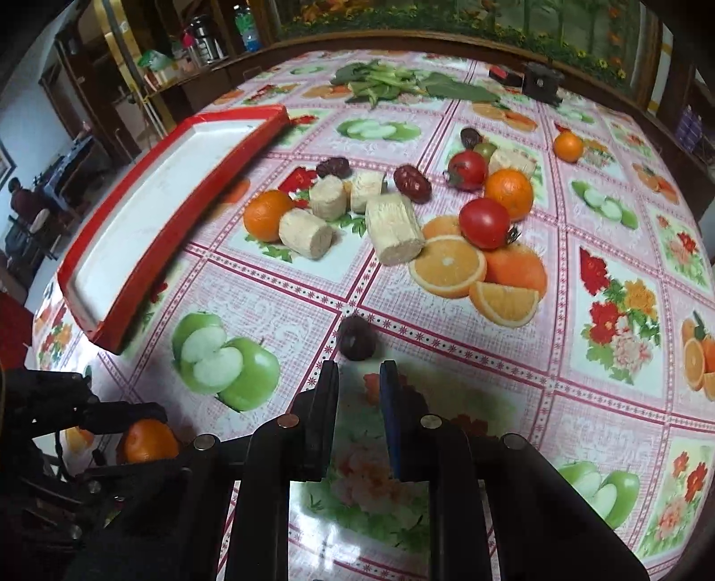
Q: What's the dark fruit seen at x=356, y=335's width?
A: That'd be about 0.02 m.
Q: The red tomato seen at x=465, y=172 and the dark fruit seen at x=356, y=335: distance?
A: Close to 0.13 m.
Q: Any idea how far the orange seen at x=264, y=212 is from the dark wrinkled dried date seen at x=410, y=182?
A: Roughly 0.10 m.
